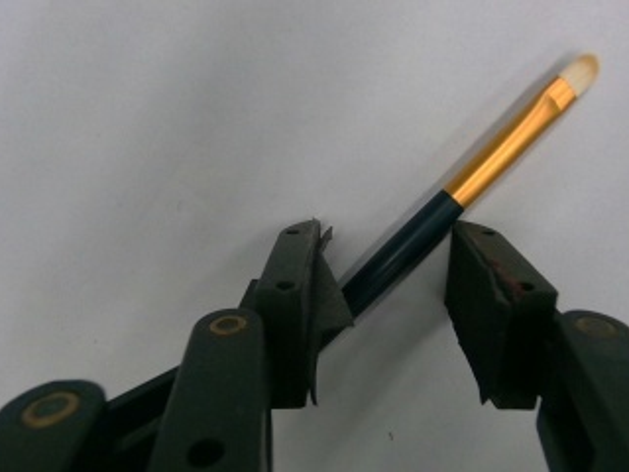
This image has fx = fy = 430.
Check the photo: how much farther is the brush located at (476, 181) than pixel (136, 415)? Use a full sentence.

The camera's distance to the brush located at (476, 181) is greater than its distance to pixel (136, 415) by 3.3cm.

Which sits closer to the camera, pixel (541, 435) or pixel (445, 122), in this frame? Use a full sentence.

Of pixel (445, 122) and pixel (541, 435), the one nearer the lens is pixel (541, 435).

What is the direct line distance between pixel (541, 435) and the brush located at (476, 181)? Use a full sentence.

In the real scene, pixel (541, 435) and the brush located at (476, 181) are separated by 5.5cm, point to point.

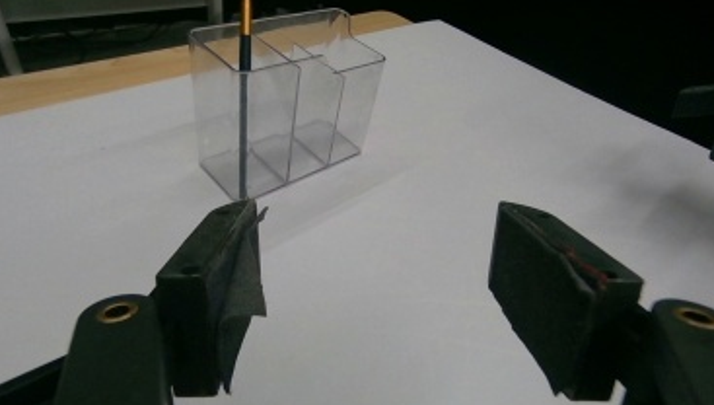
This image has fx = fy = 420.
Which sits closer to the camera, the organizer located at (292, 100) or pixel (413, 51), in this frame? Use a full sentence.

Of pixel (413, 51) and the organizer located at (292, 100), the one nearer the lens is the organizer located at (292, 100).

What is the direct line distance between pixel (34, 337) and the organizer located at (292, 100)? Use a full sentence.

In the real scene, pixel (34, 337) and the organizer located at (292, 100) are separated by 19.0cm, point to point.

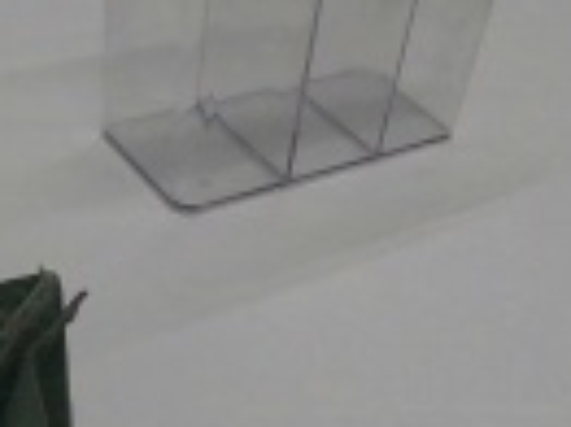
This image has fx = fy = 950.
Which sits closer to the camera, pixel (342, 23) or pixel (207, 346), in this frame? Use a full sentence.

Of pixel (207, 346) and pixel (342, 23), the one nearer the lens is pixel (207, 346).

What is the direct line distance between the organizer located at (294, 6) and pixel (207, 346)? Use a full sentence.

In the real scene, the organizer located at (294, 6) and pixel (207, 346) are separated by 10.4cm, point to point.

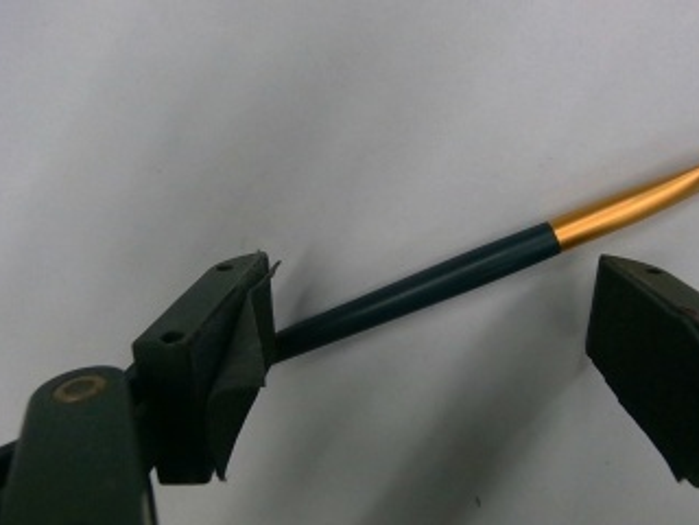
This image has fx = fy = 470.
What is the direct line distance between pixel (638, 92) and the brush located at (492, 263)? Use a full sentence.

In the real scene, pixel (638, 92) and the brush located at (492, 263) are separated by 4.7cm, point to point.

